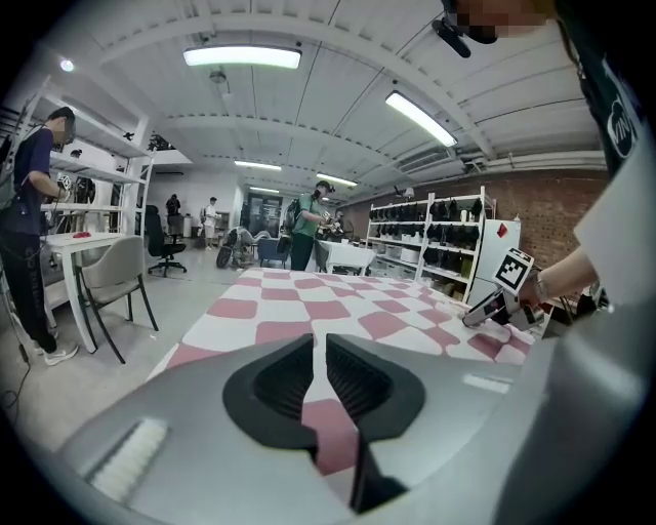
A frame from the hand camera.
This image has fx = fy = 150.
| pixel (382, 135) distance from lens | 235.1 centimetres. |
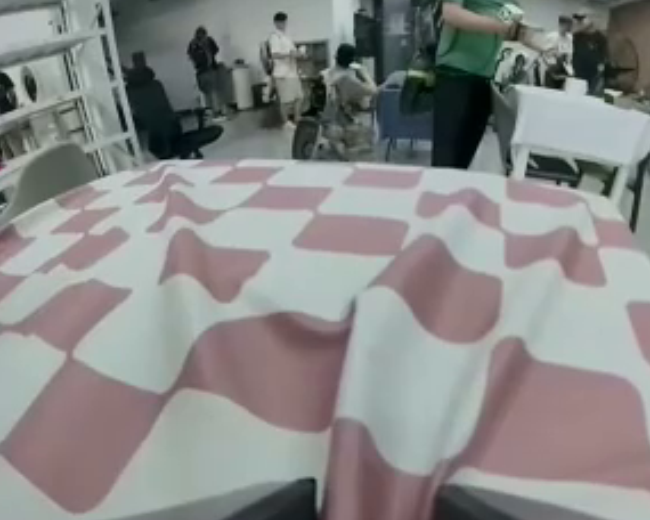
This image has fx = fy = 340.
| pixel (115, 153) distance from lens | 306.4 centimetres. |
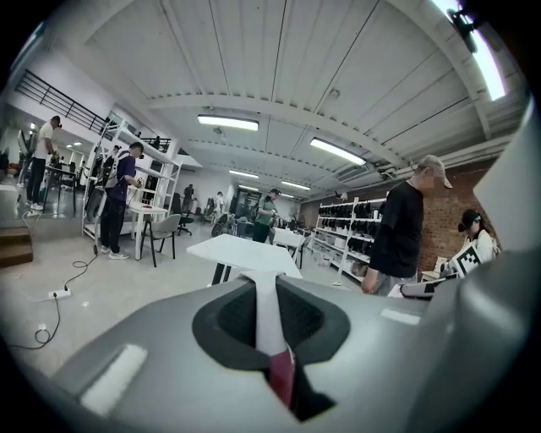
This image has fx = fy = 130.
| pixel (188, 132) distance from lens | 304.7 centimetres. |
